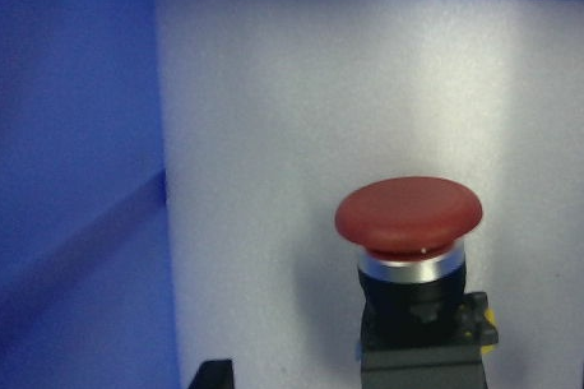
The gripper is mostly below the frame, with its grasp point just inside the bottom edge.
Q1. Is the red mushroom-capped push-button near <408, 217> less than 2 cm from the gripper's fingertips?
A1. No.

